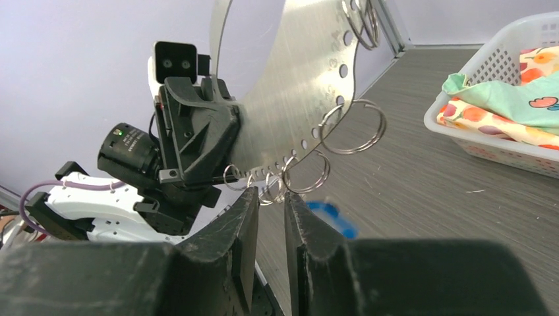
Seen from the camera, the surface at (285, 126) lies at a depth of 13 cm.
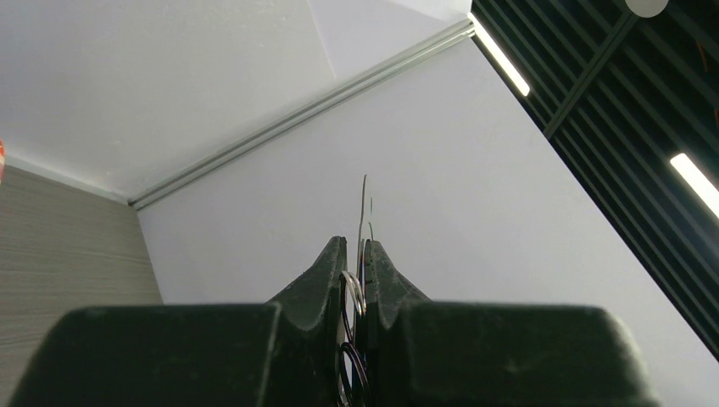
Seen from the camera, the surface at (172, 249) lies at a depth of 86 cm.
